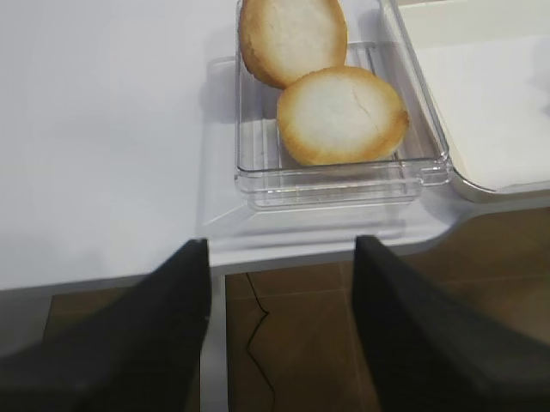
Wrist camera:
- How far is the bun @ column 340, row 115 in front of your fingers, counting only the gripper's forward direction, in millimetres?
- About 200 millimetres.
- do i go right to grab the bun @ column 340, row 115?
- yes
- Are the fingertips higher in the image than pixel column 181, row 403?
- Yes.
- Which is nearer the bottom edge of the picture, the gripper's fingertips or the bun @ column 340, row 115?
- The gripper's fingertips.
